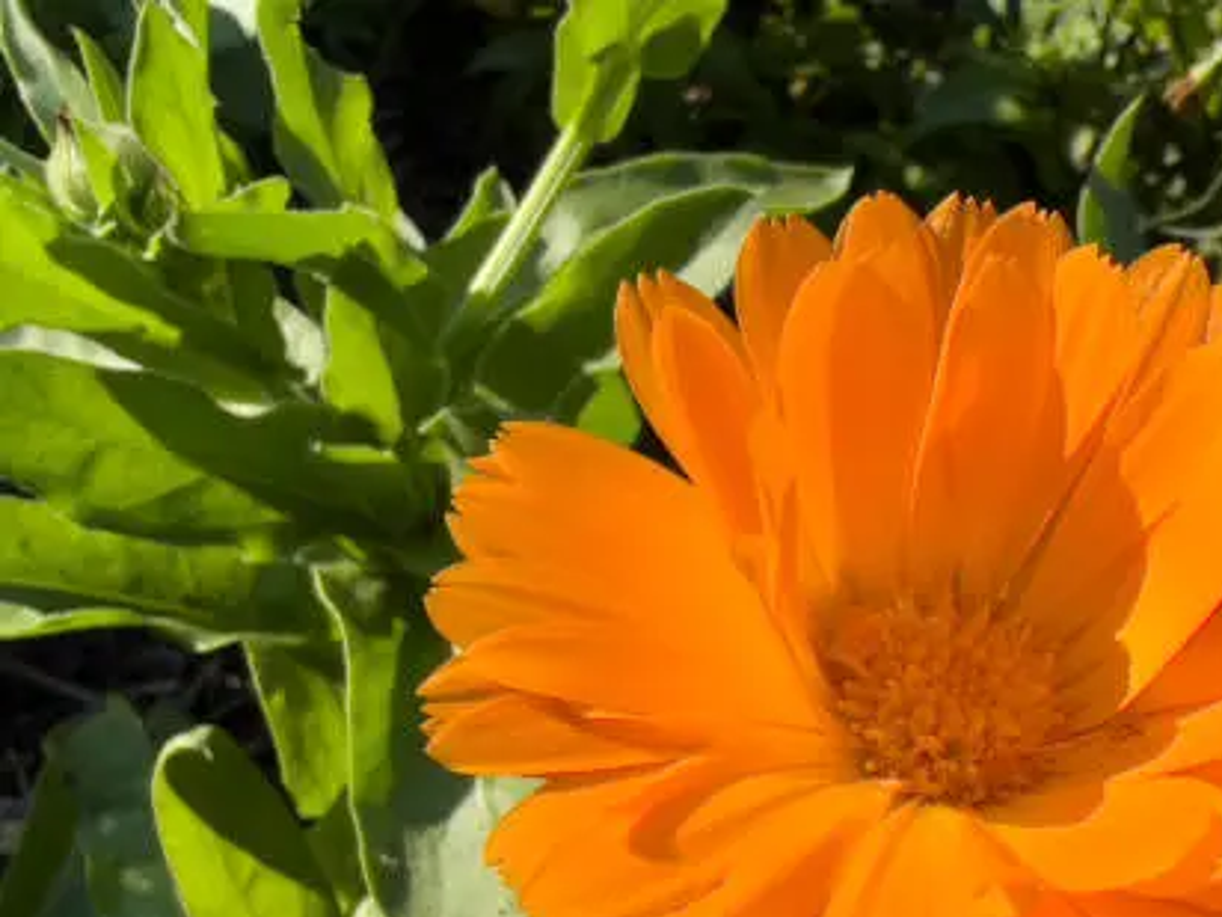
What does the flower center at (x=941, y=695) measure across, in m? 0.017 m
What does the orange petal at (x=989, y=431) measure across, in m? 0.009 m
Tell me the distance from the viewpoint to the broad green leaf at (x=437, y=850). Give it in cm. 21.4 cm
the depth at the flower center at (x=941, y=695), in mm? 205 mm
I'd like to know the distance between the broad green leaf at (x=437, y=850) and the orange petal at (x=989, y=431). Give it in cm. 5.1 cm
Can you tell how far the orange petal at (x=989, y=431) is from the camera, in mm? 192 mm
